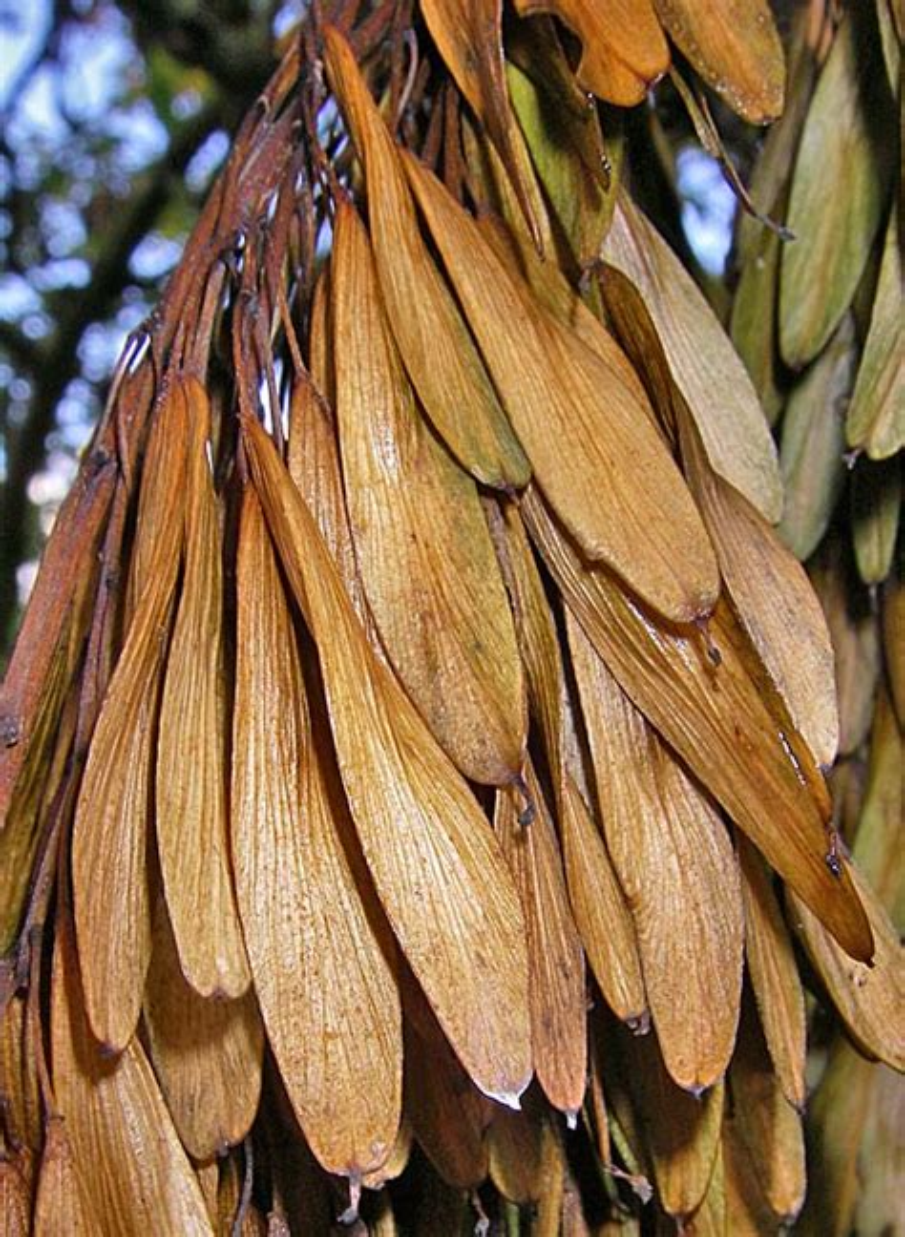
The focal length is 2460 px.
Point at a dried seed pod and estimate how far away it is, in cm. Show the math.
Position in the image: (409, 817)
Edges: (249, 422), (518, 1092)
Apparent span = sqrt((518 - 249)^2 + (1092 - 422)^2) = 722 px
Real span ≈ 3.9 cm
Depth = focal length * real span / apparent span = 2460 * 3.9 / 722 = 13.3 cm
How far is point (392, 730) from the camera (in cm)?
13.5
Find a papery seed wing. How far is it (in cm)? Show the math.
Position in the image: (306, 892)
Edges: (249, 491), (357, 1173)
Apparent span = sqrt((357 - 249)^2 + (1173 - 491)^2) = 690 px
Real span ≈ 3.7 cm
Depth = focal length * real span / apparent span = 2460 * 3.7 / 690 = 13.2 cm
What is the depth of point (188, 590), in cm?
14.3
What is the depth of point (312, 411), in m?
0.148
